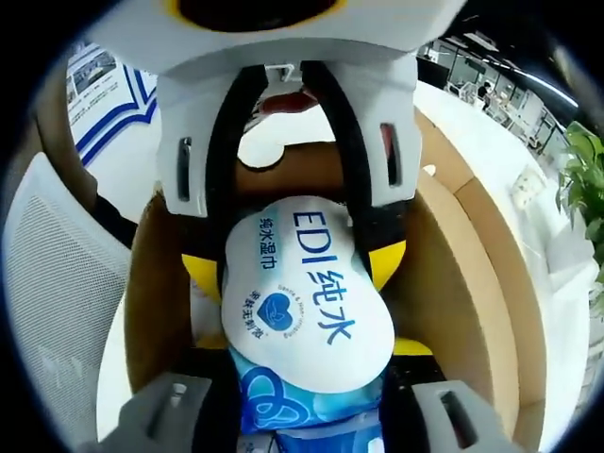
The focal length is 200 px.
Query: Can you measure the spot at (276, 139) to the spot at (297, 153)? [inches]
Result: 7.6 inches.
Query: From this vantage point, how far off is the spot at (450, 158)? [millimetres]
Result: 141 millimetres.
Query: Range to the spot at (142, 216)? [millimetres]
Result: 84 millimetres.
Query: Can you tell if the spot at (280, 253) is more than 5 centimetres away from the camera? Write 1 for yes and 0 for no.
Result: 1
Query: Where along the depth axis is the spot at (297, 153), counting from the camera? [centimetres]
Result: 10.7 centimetres.
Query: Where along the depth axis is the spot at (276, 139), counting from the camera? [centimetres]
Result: 26.4 centimetres.
